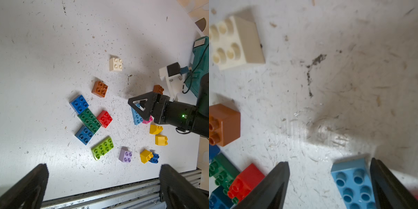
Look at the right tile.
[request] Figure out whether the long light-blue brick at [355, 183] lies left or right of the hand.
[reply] right
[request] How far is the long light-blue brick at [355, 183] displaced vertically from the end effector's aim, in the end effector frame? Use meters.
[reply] down 0.012m
